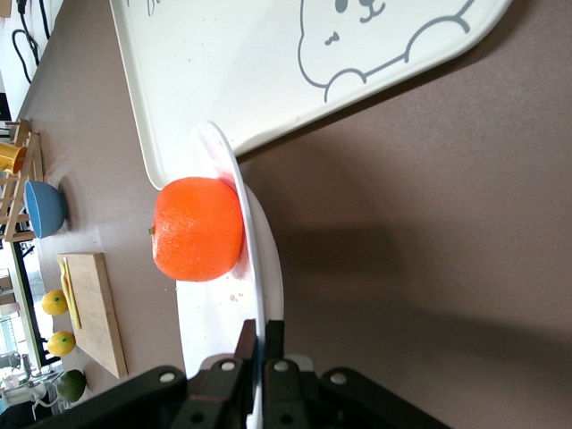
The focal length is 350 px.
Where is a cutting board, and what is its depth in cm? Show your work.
Position in the image: (98, 339)
Edge pixels: (80, 253), (103, 367)
Size in the image = sqrt((103 - 80)**2 + (367 - 253)**2) = 116 px
Physical size ~ 23.5 cm
Distance from the camera = focal length * physical size / size in the image = 350 * 23.5 / 116 = 70.9 cm
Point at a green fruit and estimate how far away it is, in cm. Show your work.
Position in the image: (70, 384)
Edge pixels: (62, 375), (81, 395)
Size in the image = sqrt((81 - 62)**2 + (395 - 375)**2) = 28 px
Physical size ~ 7.5 cm
Distance from the camera = focal length * physical size / size in the image = 350 * 7.5 / 28 = 93.8 cm
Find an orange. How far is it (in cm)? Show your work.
Position in the image: (197, 228)
Edge pixels: (197, 177), (197, 281)
Size in the image = 281 - 177 = 104 px
Physical size ~ 6.6 cm
Distance from the camera = focal length * physical size / size in the image = 350 * 6.6 / 104 = 22.2 cm
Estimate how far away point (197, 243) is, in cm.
20.6
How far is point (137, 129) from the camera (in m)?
0.434
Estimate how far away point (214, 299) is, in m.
0.263
